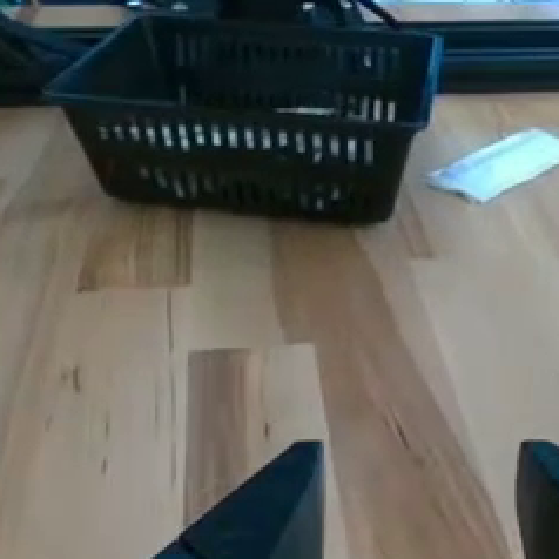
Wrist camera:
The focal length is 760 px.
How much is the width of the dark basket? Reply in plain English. Side to side, the width of the dark basket is about 147 millimetres.
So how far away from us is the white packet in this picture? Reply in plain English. The white packet appears at a camera distance of 397 millimetres.
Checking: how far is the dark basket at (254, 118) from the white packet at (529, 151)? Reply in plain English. The dark basket at (254, 118) and the white packet at (529, 151) sit about 161 millimetres from each other.
